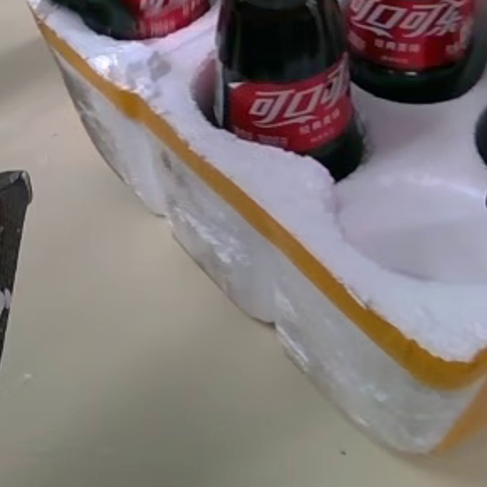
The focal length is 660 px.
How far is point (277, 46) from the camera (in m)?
0.220
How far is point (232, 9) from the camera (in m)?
0.222
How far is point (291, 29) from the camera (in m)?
0.217
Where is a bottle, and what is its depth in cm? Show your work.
Location: (281, 34)
Edges: (219, 24), (337, 6)
Size in pixels = √((337 − 219)² + (24 − 6)²) = 119 px
Physical size ≈ 4.0 cm
Depth = focal length × physical size / size in pixels = 660 × 4.0 / 119 = 22.2 cm
